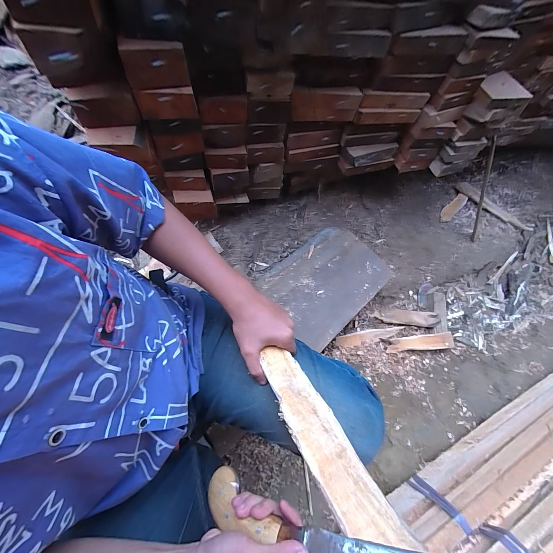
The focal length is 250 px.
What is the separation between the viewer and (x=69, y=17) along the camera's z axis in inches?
17.24

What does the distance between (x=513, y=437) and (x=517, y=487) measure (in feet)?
0.42

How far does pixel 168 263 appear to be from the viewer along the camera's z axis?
370mm

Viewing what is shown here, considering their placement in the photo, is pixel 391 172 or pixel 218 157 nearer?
pixel 218 157

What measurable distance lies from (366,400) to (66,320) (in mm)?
346

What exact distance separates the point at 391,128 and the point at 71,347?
959 mm

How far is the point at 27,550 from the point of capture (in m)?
0.21

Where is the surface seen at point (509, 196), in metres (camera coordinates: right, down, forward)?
(1.141, -0.389, 1.236)

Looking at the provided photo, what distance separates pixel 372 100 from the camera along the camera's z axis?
71.0 centimetres

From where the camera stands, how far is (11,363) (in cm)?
16.7

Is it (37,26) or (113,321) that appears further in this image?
(37,26)

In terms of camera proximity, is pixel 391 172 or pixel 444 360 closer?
pixel 444 360

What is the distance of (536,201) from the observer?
1261 millimetres

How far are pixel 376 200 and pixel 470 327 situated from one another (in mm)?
649

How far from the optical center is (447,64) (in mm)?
641

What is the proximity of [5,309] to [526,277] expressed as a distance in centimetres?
160.0

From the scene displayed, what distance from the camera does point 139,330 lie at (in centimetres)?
28.5

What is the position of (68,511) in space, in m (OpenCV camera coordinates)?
(-0.203, 0.229, 0.247)

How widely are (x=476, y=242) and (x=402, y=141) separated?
2.022 feet

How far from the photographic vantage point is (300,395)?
32.4 centimetres

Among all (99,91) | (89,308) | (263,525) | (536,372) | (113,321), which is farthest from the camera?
(536,372)

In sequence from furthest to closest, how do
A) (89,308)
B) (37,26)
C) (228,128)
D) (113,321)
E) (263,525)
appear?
(228,128) → (37,26) → (263,525) → (113,321) → (89,308)

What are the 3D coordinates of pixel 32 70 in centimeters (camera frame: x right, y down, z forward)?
(-133.8, -112.9, 138.6)
